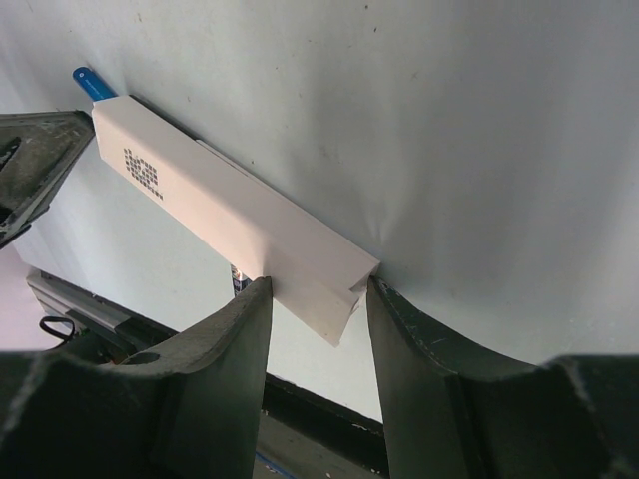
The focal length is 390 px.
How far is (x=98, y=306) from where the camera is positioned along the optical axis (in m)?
0.44

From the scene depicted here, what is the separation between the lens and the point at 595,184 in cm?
8.7

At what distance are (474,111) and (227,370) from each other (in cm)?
8.3

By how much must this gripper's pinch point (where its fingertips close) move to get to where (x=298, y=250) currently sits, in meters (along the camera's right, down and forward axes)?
(-0.008, -0.014, -0.015)

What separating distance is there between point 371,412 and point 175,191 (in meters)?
0.14

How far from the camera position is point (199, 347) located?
0.272ft

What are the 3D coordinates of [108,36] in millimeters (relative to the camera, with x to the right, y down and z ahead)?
(-102, -97, 182)

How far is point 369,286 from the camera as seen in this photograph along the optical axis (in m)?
0.14

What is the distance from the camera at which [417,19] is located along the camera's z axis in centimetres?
9.4

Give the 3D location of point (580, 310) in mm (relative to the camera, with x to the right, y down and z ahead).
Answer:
(68, 18, 102)

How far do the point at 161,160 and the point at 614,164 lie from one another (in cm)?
14.7

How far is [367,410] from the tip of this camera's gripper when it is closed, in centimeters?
8.1

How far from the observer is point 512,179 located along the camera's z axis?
3.84 inches

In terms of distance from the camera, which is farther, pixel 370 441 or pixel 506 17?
pixel 370 441

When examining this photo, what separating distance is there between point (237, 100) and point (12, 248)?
0.70 m

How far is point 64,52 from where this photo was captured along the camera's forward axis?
216 millimetres

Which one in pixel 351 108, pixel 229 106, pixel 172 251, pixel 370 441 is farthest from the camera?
pixel 172 251

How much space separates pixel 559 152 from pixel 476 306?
5.3 centimetres

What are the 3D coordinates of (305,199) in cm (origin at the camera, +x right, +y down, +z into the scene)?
(-0.7, -1.6, 14.9)

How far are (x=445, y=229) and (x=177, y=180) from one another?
0.10m

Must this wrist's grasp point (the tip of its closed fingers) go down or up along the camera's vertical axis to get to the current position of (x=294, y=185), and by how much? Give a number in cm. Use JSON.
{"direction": "up", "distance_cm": 3.8}

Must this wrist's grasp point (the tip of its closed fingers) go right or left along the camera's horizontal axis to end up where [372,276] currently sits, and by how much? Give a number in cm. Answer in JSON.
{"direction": "right", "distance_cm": 1.9}

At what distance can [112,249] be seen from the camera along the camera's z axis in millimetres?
322

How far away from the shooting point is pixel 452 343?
0.277 feet

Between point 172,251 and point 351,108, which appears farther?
point 172,251

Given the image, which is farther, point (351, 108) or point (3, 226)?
point (3, 226)

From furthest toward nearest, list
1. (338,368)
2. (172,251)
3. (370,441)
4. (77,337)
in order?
(77,337) → (172,251) → (370,441) → (338,368)
